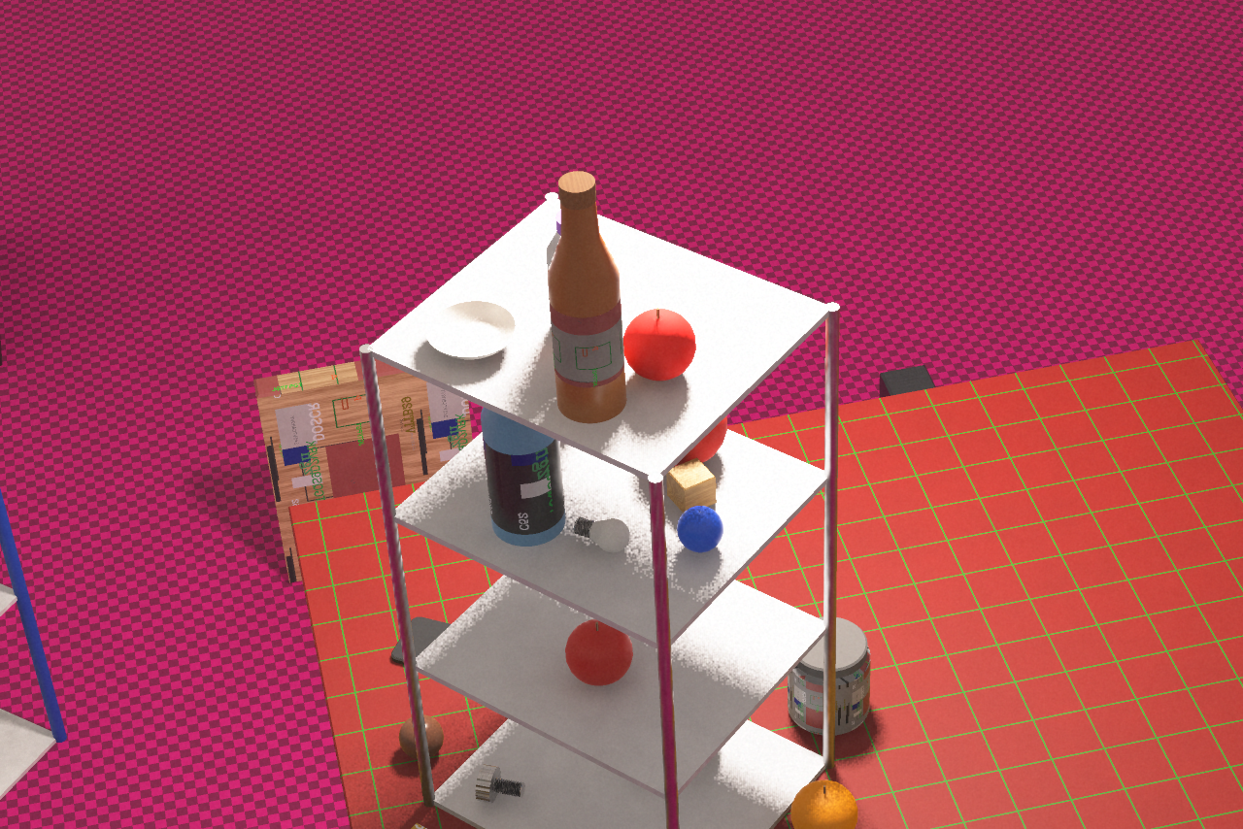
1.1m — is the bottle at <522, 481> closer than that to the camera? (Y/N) N
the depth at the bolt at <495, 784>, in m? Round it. 2.7
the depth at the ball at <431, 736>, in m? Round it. 2.7
